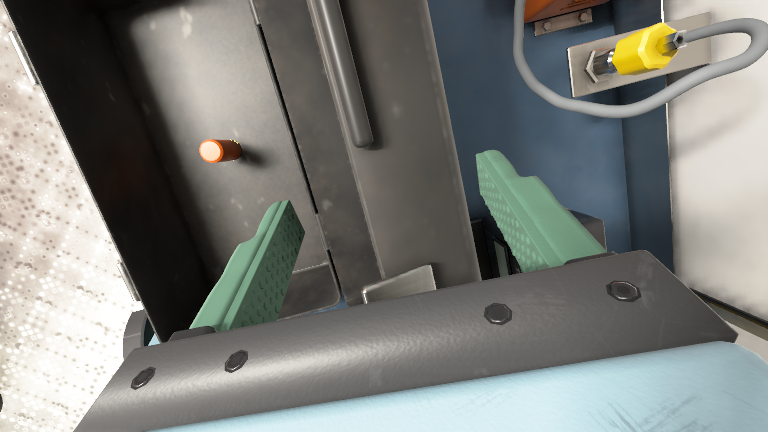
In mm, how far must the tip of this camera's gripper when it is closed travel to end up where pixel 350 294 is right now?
232

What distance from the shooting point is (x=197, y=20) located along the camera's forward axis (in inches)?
15.83

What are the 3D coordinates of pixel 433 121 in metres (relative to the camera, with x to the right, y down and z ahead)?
(0.022, -0.042, 0.146)

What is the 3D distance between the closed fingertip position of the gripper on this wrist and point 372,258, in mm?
219

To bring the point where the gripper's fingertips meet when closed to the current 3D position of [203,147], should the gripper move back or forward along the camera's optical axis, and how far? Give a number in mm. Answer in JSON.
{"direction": "forward", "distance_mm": 219}

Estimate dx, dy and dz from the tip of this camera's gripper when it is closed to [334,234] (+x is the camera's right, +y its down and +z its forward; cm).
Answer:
(-5.2, 2.9, 19.3)

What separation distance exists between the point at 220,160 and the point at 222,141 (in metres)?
0.03

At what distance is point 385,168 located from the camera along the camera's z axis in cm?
14.1

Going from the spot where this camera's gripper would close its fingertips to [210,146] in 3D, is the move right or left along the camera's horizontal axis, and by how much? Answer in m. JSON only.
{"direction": "left", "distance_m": 0.197}

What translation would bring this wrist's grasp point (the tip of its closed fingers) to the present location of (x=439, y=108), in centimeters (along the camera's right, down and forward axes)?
(2.5, -3.9, -0.4)

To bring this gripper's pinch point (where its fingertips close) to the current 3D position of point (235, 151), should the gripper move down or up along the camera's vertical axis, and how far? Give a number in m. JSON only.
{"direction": "up", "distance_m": 0.072}

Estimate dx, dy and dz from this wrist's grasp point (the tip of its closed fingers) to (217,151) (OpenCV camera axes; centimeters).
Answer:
(-19.0, -6.4, 22.2)

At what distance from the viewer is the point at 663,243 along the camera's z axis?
0.46 m

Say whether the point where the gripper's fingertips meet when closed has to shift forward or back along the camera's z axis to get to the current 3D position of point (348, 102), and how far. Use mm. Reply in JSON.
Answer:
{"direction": "back", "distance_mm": 27}

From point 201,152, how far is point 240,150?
6.4 cm

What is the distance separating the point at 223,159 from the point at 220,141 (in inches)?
0.82

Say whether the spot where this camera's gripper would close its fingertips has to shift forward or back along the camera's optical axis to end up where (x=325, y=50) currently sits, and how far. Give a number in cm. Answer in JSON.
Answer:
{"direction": "back", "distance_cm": 2.7}

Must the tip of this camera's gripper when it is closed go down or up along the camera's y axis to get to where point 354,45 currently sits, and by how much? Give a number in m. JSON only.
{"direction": "up", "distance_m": 0.058}

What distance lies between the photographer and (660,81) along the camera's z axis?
40.3 centimetres

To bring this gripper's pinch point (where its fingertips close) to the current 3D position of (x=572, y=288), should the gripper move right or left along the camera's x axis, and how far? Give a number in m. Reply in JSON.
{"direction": "right", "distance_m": 0.033}
